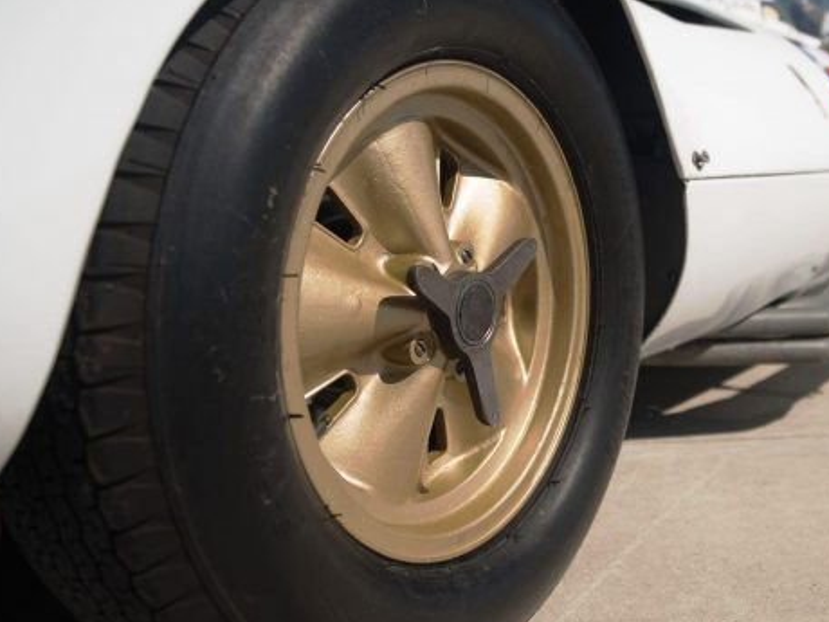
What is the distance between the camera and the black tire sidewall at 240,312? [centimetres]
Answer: Somewhere near 101.2 cm.
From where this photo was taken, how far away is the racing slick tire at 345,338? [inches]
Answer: The racing slick tire at 345,338 sits about 47.2 in away.
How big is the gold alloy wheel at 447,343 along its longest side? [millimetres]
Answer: Best guess, 442 mm.
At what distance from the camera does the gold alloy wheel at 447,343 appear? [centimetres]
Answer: I'd say 127.6 cm.
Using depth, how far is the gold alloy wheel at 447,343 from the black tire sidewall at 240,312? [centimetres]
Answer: I'd say 29.1 cm.
